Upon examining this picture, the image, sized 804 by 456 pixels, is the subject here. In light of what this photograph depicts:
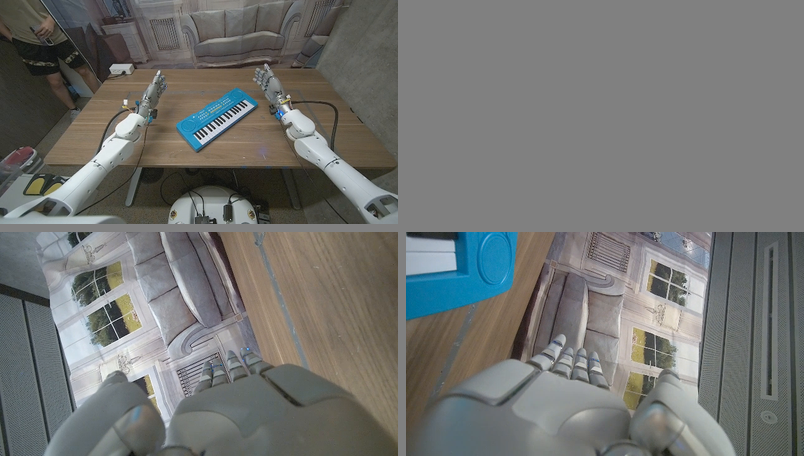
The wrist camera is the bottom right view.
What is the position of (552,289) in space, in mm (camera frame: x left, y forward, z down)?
(215, 543, -215)

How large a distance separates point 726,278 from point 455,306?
1.75m

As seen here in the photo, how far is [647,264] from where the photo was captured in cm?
68.3

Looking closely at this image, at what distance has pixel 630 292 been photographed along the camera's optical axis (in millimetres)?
653

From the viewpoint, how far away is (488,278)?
0.579ft

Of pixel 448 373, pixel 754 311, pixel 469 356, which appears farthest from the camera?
pixel 754 311

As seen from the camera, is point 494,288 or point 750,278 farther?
point 750,278

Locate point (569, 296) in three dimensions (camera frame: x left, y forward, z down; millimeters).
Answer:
(151, 559, -196)

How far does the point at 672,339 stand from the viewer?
713 mm

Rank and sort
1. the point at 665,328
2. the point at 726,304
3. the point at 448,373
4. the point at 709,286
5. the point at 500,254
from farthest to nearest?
the point at 709,286 → the point at 726,304 → the point at 665,328 → the point at 448,373 → the point at 500,254

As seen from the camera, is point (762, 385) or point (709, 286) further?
point (709, 286)

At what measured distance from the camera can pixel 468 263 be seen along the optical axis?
0.14 metres

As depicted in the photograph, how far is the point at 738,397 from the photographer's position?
1012 mm

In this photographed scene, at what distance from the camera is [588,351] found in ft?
1.77

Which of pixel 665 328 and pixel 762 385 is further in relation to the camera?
pixel 762 385

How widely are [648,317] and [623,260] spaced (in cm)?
26.9

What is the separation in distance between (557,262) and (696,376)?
813 mm

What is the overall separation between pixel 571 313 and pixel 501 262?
1.165ft

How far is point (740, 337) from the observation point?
1.07 m

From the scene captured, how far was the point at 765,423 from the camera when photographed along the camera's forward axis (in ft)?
2.85

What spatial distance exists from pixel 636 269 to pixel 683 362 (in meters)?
0.48

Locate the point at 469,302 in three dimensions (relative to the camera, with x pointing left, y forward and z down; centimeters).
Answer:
(16.2, 16.3, -5.0)

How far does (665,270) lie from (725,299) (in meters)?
0.91
